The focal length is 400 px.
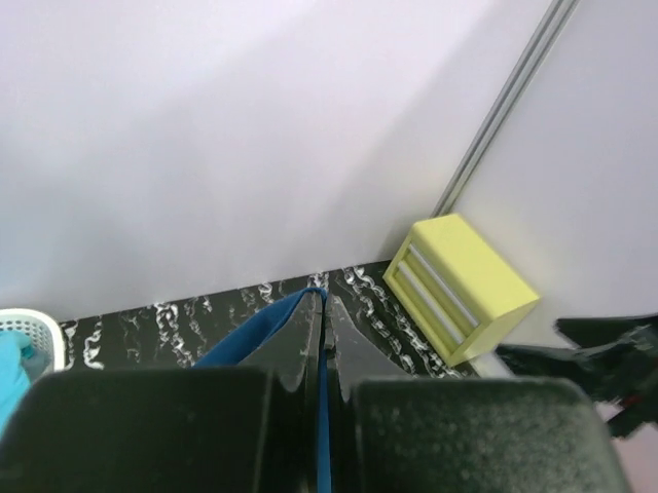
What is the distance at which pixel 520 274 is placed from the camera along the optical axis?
0.87 m

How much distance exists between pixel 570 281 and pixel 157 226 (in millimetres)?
770

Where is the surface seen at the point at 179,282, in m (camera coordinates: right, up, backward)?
(-0.295, -0.064, -0.781)

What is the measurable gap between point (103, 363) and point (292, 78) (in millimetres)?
565

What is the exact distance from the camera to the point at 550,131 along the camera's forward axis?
2.521 ft

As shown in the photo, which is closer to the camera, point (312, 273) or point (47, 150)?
point (47, 150)

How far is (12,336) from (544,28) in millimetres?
1029

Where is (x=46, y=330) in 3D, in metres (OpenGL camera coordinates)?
(-0.439, -0.124, -0.613)

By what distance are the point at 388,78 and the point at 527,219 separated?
423 mm

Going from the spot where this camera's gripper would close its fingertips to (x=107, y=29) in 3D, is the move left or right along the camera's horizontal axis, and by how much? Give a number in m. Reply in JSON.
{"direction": "left", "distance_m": 0.244}

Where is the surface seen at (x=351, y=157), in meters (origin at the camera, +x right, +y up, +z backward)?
(0.039, 0.174, -0.753)

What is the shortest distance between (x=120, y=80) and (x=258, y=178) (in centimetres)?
25.7

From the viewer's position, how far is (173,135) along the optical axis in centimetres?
55.7

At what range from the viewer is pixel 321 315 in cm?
11.5

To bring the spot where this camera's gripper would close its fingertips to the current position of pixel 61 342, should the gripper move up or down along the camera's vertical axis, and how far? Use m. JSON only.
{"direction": "down", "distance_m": 0.120}

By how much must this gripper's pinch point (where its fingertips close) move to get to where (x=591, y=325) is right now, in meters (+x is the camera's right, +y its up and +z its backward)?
(0.234, -0.047, -0.204)

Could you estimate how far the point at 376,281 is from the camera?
1.01 meters

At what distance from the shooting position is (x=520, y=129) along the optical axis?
819 mm

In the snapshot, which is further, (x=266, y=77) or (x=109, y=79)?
(x=266, y=77)

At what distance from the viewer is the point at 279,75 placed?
56.8 centimetres

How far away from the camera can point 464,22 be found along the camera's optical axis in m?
0.65

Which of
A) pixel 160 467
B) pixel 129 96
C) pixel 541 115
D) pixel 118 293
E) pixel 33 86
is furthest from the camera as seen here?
pixel 541 115

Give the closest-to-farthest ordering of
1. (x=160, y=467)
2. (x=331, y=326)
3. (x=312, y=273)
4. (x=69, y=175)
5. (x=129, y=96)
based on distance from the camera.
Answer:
(x=160, y=467) < (x=331, y=326) < (x=129, y=96) < (x=69, y=175) < (x=312, y=273)

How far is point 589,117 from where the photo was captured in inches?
27.90

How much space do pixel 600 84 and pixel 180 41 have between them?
2.238 feet

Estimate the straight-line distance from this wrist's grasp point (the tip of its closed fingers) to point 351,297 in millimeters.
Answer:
810

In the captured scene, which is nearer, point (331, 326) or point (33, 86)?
point (331, 326)
